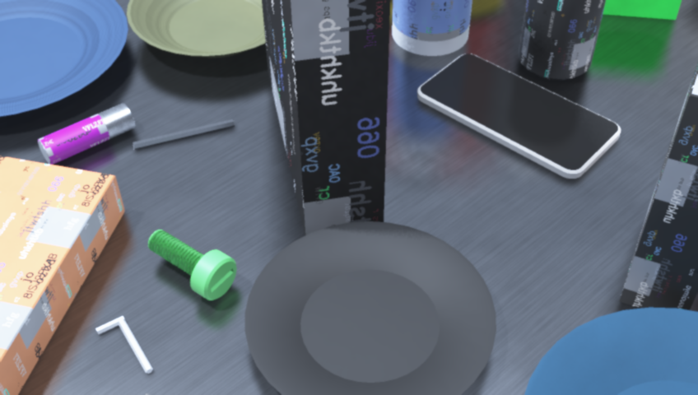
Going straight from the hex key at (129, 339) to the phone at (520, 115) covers 34.0 cm.
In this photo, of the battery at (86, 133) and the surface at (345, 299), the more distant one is the battery at (86, 133).
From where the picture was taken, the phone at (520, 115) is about 68.5 cm away.
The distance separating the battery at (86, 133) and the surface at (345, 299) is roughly 24.4 cm.
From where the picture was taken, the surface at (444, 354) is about 53.0 cm away.
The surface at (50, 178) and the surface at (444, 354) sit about 29.0 cm from each other.
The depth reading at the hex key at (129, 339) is 54.5 cm.
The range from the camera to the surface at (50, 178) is 59.9 cm.
